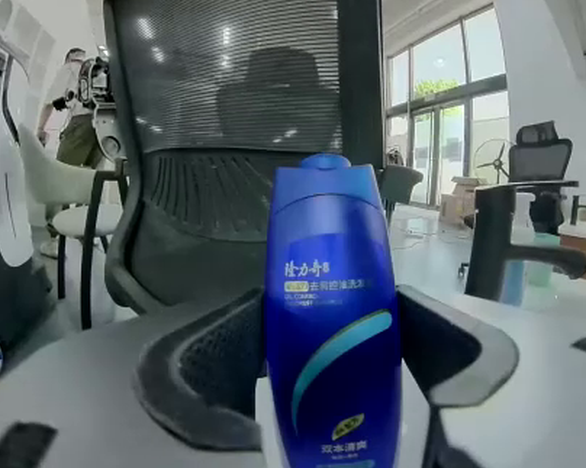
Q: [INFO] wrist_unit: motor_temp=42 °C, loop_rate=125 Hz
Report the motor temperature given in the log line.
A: 42 °C
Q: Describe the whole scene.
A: A blue bottle with a curved light-blue stripe is held up close to the camera between two dark gripper fingers. Behind it are a black mesh office chair and a pale table. The bright room beyond has tall windows, more chairs, cardboard boxes, a fan and a person standing on the left.
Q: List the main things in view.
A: Bottle, office chairs, table, person, cardboard boxes, fan, windows
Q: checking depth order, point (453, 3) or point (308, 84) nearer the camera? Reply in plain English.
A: Pretty sure it's point (308, 84).
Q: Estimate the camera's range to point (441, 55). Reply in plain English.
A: Close to 298 cm.
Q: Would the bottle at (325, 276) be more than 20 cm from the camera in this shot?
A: No.
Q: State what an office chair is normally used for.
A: It is normally used for sitting on while working at a desk.
